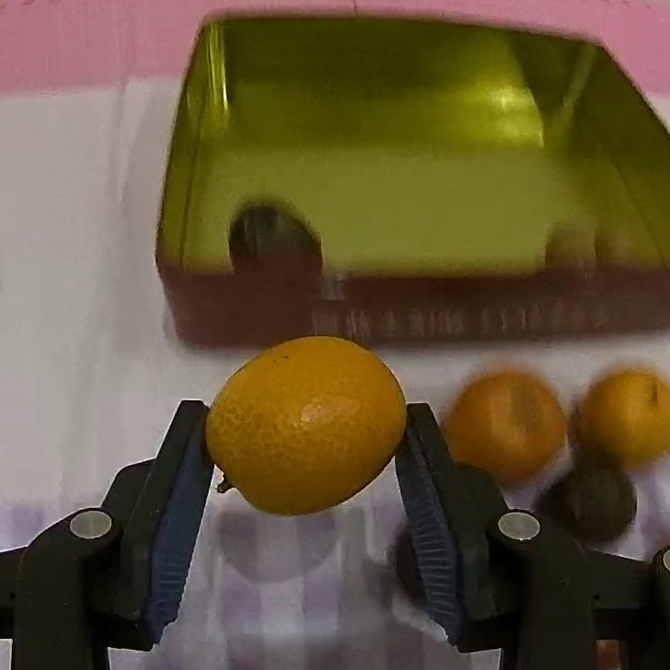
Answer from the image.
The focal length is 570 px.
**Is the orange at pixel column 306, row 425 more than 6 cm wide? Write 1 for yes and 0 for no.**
0

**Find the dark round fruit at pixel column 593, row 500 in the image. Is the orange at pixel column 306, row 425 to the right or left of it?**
left

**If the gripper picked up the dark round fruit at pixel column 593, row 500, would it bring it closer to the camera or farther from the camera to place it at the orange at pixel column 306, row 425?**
closer

